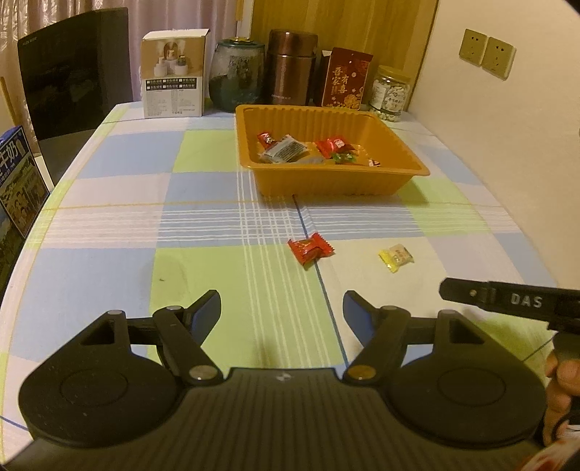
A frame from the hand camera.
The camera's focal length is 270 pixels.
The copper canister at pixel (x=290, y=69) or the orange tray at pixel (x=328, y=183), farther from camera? The copper canister is further.
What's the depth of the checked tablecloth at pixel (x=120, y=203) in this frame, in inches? Depth: 12.5in.
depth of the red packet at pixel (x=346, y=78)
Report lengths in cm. The red packet at pixel (x=346, y=78) sits about 55.2cm away.
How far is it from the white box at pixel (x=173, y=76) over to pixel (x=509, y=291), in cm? About 59.6cm.
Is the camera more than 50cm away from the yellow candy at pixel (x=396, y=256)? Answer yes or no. No.
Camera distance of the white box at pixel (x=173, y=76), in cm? Somewhere near 44.7cm.
